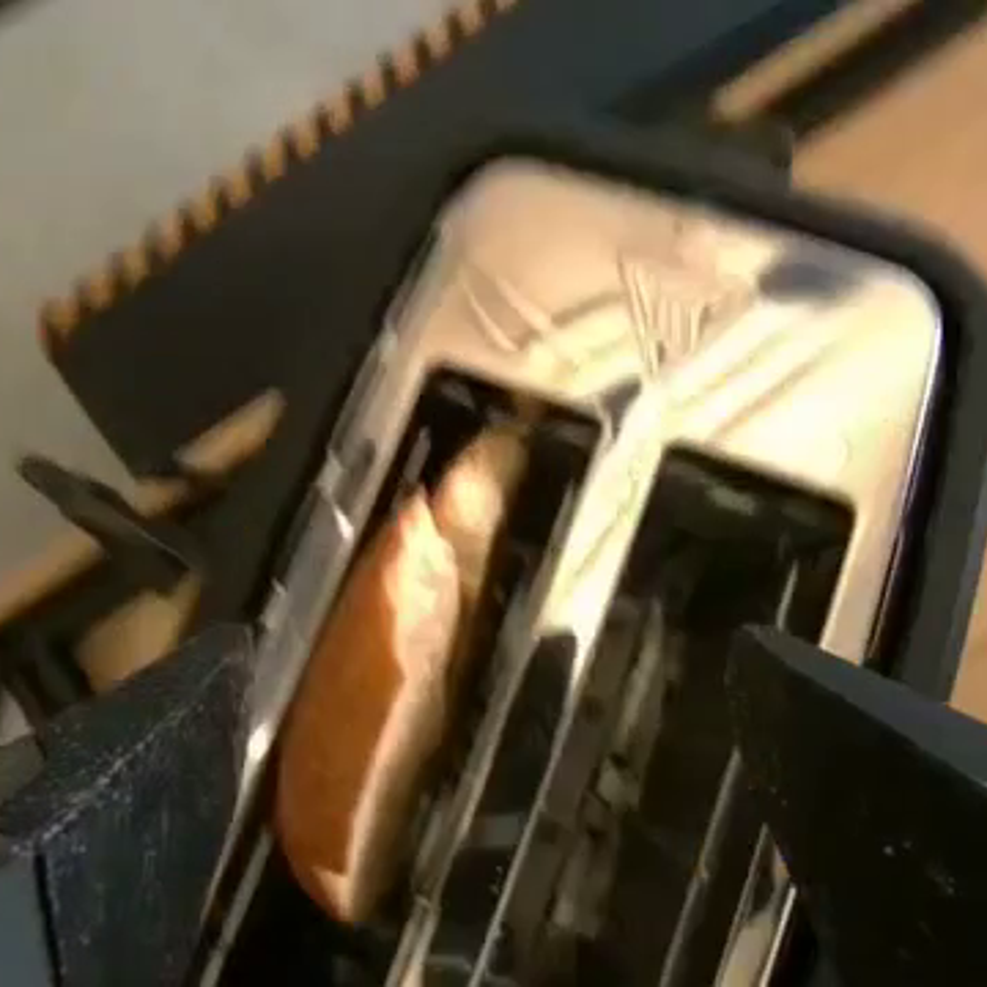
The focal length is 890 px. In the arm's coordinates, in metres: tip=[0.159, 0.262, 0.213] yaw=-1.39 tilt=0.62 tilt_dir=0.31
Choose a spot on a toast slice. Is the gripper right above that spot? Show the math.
Toast slice: pixel (385, 659)
Spot straight below the gripper: (490, 682)
Gap right in the picture ≈ -0.017 m
Gap up in the picture ≈ 0.003 m
Picture right, in the arm's axes = (cos(yaw), sin(yaw)) = (cos(-1.39), sin(-1.39)) = (0.180, -0.984)
Picture up, in the arm's axes = (-sin(yaw), cos(yaw)) = (0.984, 0.180)
Move = gap right × picture right + gap up × picture up = -0.017 × (0.180, -0.984) + 0.003 × (0.984, 0.180) = (0.000, 0.017) m
Goal = tip + move = (0.159, 0.262) + (0.000, 0.017) = (0.159, 0.279) m
Length of the move = √(0.000² + 0.017²) = 0.017 m
Lined up (within 0.02 m)? 0.017 < 0.02, so yes
